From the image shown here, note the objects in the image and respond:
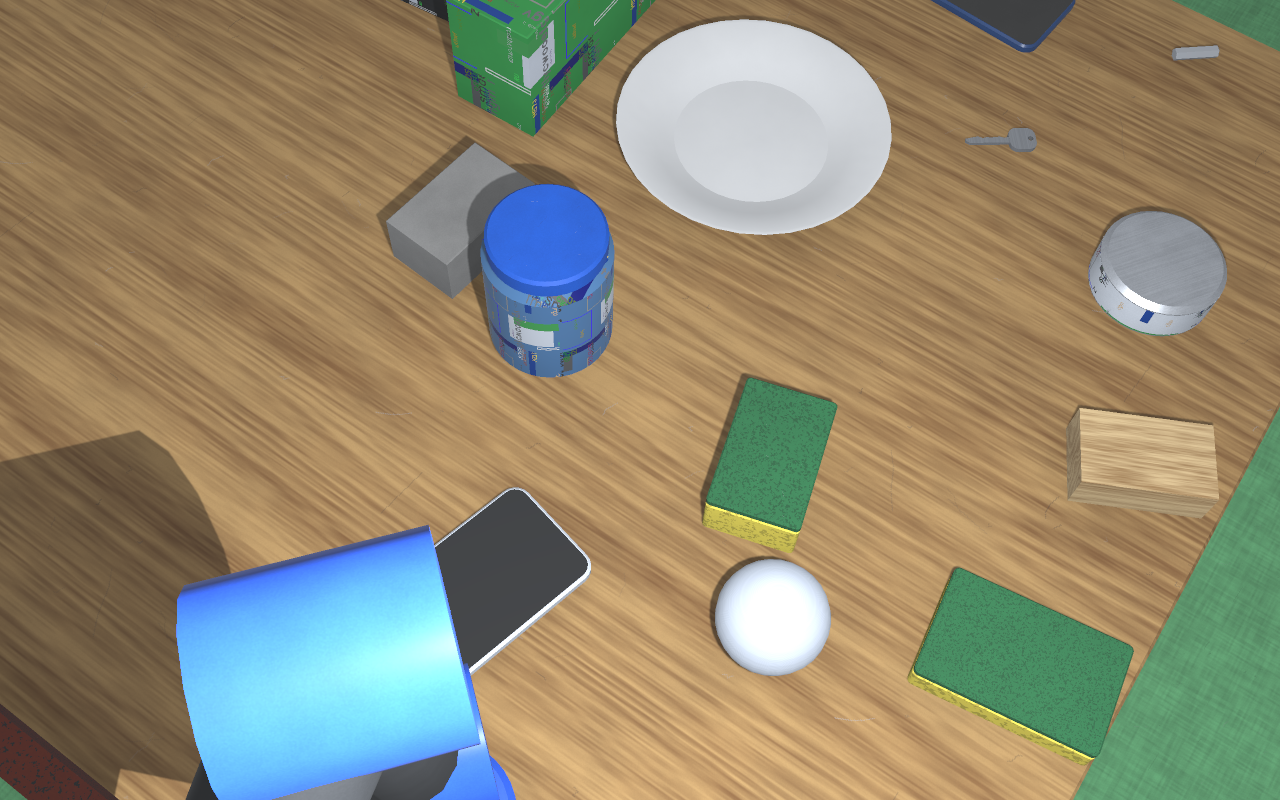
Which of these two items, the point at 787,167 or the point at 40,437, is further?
the point at 787,167

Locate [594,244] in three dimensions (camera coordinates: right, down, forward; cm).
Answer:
(-2.7, -9.3, 81.2)

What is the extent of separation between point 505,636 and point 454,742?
16.79 inches

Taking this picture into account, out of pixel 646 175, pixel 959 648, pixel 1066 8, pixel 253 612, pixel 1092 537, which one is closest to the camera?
pixel 253 612

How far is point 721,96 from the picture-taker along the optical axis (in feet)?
3.312

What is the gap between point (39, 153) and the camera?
970mm

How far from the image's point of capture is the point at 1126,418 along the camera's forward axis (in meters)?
0.861

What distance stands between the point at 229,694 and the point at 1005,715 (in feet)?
1.751

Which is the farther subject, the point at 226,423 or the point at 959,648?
the point at 226,423

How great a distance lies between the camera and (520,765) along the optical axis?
0.772 m

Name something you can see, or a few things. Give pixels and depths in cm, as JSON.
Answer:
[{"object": "can", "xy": [1157, 273], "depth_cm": 90.7}]

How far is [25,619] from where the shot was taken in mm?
804

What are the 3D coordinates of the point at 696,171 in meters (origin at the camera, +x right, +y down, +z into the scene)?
(0.041, -0.164, 0.975)

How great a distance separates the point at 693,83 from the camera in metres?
1.010

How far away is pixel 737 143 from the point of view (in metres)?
0.989

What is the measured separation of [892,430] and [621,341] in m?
0.188

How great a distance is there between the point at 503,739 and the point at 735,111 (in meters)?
0.489

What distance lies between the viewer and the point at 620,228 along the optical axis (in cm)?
95.4
